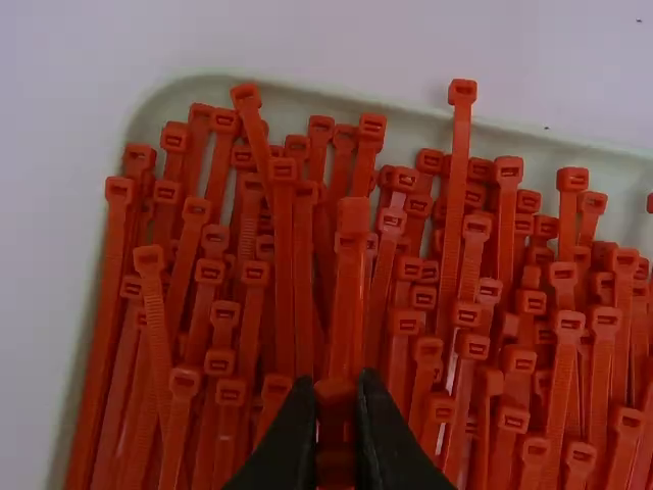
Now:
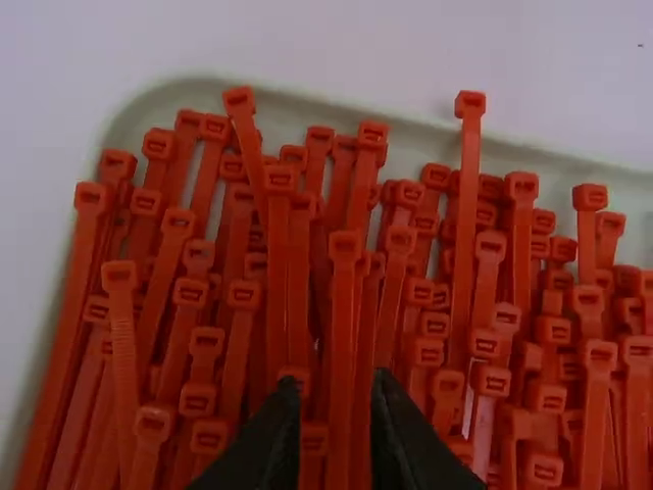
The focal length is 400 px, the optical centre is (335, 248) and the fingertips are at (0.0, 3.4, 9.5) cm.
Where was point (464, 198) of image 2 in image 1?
[454, 183]
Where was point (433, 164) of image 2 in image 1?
[427, 150]
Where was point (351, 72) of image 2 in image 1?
[351, 61]
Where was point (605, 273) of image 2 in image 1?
[583, 248]
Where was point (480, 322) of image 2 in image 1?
[464, 294]
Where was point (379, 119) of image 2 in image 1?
[378, 109]
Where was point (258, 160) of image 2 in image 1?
[265, 152]
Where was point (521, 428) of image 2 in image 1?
[495, 386]
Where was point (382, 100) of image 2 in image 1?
[381, 88]
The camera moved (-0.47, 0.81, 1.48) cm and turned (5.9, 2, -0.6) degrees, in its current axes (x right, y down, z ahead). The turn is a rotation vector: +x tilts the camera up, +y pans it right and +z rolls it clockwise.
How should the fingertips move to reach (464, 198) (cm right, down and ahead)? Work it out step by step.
Match in image 1: (454, 183)
Lens distortion: small
With the camera's turn undone = (454, 183) rotated by (-5.9, -2, 0.6) degrees = (438, 226)
Shift in y = 226 - 198 = 28 px
Pixels from centre = 226 - 248 = -22 px
Depth = (focal length * move down - pixels from centre * move ahead) / shift = (400 * 0.81 - (-22) * 1.48) / 28 = (324 - (-32.56)) / 28 = 356.56 / 28 = 12.7 cm
Right of the camera = (x - centre x) * depth / focal length = (464 - 335) * 12.7 / 400 = 4.1 cm
Down from the camera = (y - centre y) * depth / focal length = (198 - 248) * 12.7 / 400 = -1.6 cm
Offset = (right, down, depth) - fingertips = (4.1, -1.6, 12.7) - (0.0, 3.4, 9.5) = (4.1, -5.0, 3.2) cm
Would the fingertips close on that exact spot? no
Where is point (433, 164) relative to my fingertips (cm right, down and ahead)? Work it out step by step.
Match in image 1: (427, 150)
Lens distortion: small
With the camera's turn undone = (427, 150) rotated by (-5.9, -2, 0.6) degrees = (412, 194)
Shift in y = 194 - 164 = 30 px
Pixels from centre = 194 - 248 = -54 px
Depth = (focal length * move down - pixels from centre * move ahead) / shift = (400 * 0.81 - (-54) * 1.48) / 30 = (324 - (-79.92)) / 30 = 403.92 / 30 = 13.5 cm
Right of the camera = (x - centre x) * depth / focal length = (433 - 335) * 13.5 / 400 = 3.3 cm
Down from the camera = (y - centre y) * depth / focal length = (164 - 248) * 13.5 / 400 = -2.8 cm
Offset = (right, down, depth) - fingertips = (3.3, -2.8, 13.5) - (0.0, 3.4, 9.5) = (3.3, -6.2, 4.0) cm
Would the fingertips close on that exact spot? no
